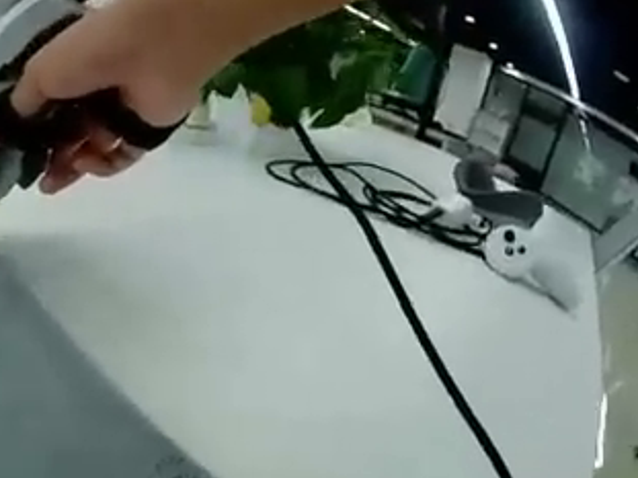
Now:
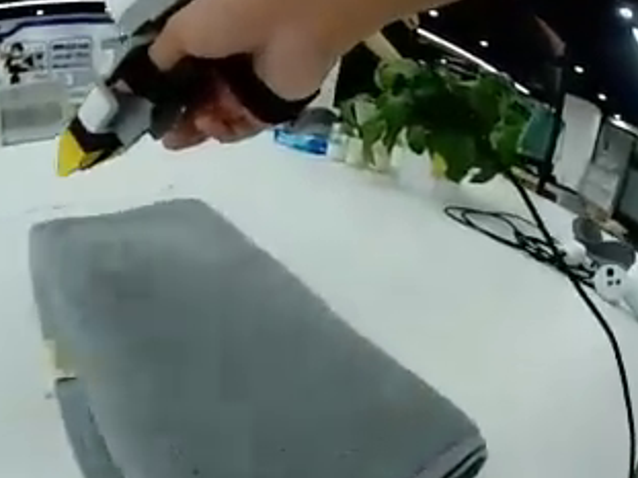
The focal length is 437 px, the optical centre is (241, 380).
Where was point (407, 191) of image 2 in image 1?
[227, 148]
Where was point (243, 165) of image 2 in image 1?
hidden
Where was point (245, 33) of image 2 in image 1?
moved
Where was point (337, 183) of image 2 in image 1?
hidden
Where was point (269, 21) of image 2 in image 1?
moved
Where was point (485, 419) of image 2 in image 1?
out of view
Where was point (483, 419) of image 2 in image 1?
out of view
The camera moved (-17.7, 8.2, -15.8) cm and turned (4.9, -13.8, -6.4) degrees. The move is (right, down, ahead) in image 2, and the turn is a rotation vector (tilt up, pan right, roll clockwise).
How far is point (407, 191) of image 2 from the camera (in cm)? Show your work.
In image 1: (227, 148)
Lens distortion: too large to triangulate
Estimated depth ≈ 74.4 cm
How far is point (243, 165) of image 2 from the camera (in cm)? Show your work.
In image 1: hidden, so can't triangulate
Estimated depth ≈ 72.4 cm
